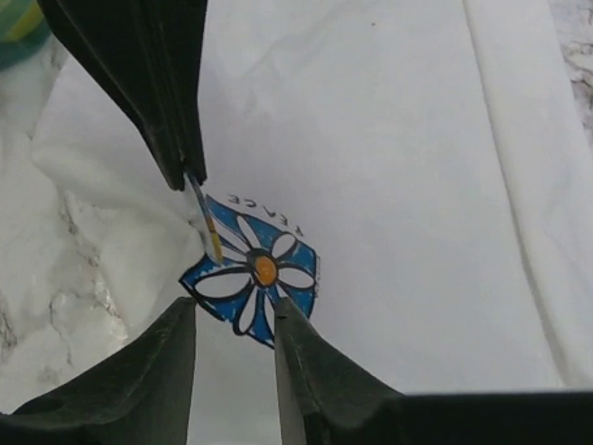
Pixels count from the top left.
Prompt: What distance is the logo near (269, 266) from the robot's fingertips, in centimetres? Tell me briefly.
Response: My estimate: 8.9 centimetres.

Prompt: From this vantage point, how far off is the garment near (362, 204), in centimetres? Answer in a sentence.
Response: The depth is 37.7 centimetres.

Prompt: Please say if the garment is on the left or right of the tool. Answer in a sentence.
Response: That's right.

